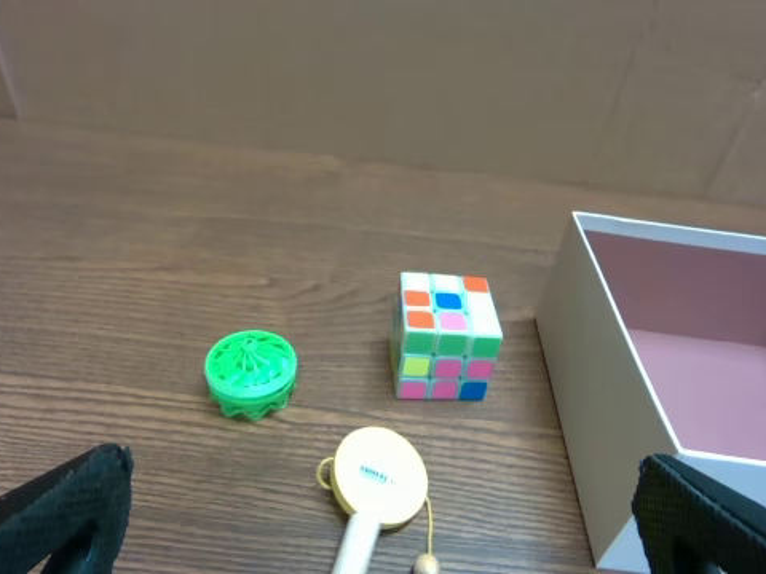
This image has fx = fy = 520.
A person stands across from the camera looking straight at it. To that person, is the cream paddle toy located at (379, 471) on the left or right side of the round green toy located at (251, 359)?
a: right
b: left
b: left

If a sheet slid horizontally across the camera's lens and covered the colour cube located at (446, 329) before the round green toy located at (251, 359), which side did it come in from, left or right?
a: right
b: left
a: right

